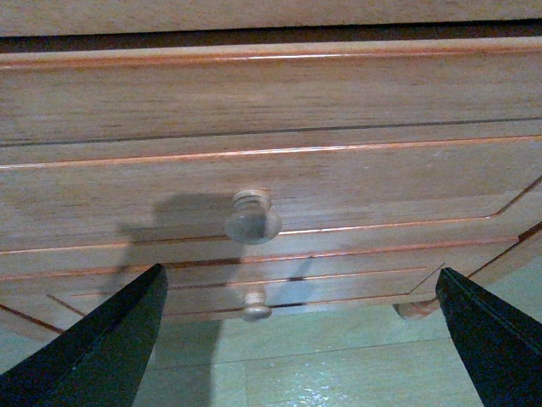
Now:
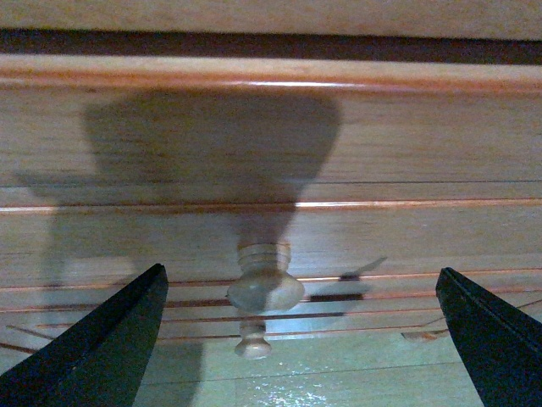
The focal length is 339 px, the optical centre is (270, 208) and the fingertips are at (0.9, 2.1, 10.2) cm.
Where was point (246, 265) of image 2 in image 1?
[237, 205]
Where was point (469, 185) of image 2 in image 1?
[386, 129]
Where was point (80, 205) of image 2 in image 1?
[119, 158]
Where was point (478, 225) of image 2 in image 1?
[408, 166]
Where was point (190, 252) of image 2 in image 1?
[197, 201]
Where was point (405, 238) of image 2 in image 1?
[355, 181]
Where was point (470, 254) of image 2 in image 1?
[413, 199]
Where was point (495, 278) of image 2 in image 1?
[442, 230]
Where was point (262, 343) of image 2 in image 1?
[263, 306]
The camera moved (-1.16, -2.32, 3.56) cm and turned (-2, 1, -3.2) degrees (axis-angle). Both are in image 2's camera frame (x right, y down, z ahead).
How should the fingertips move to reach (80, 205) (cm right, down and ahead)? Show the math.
In image 1: (119, 158)
Lens distortion: small
With the camera's turn undone = (119, 158) rotated by (2, -1, 3.2) degrees = (114, 137)
Parallax in y = 137 - 205 = -68 px
Pixels from centre = 137 - 208 = -71 px
Depth = (focal length * move down - pixels from centre * move ahead) / parallax = (339 * (-2.32) - (-71) * 3.56) / (-68) = (-786.48 - (-252.76)) / (-68) = -533.72 / (-68) = 7.8 cm
Right of the camera = (x - centre x) * depth / focal length = (80 - 270) * 7.8 / 339 = -4.4 cm
Down from the camera = (y - centre y) * depth / focal length = (205 - 208) * 7.8 / 339 = -0.1 cm
Offset = (right, down, depth) - fingertips = (-4.4, -0.1, 7.8) - (0.9, 2.1, 10.2) = (-5.3, -2.2, -2.4) cm
Between the fingers? no
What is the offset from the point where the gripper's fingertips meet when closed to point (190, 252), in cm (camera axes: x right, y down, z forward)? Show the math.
In image 1: (197, 201)
Lens distortion: small
With the camera's turn undone = (197, 201) rotated by (2, -1, 3.2) degrees = (192, 185)
Parallax in y = 185 - 252 = -67 px
Pixels from centre = 185 - 208 = -23 px
Depth = (focal length * move down - pixels from centre * move ahead) / parallax = (339 * (-2.32) - (-23) * 3.56) / (-67) = (-786.48 - (-81.88)) / (-67) = -704.6 / (-67) = 10.5 cm
Right of the camera = (x - centre x) * depth / focal length = (190 - 270) * 10.5 / 339 = -2.5 cm
Down from the camera = (y - centre y) * depth / focal length = (252 - 208) * 10.5 / 339 = 1.4 cm
Offset = (right, down, depth) - fingertips = (-2.5, 1.4, 10.5) - (0.9, 2.1, 10.2) = (-3.4, -0.7, 0.3) cm
Between the fingers? maybe
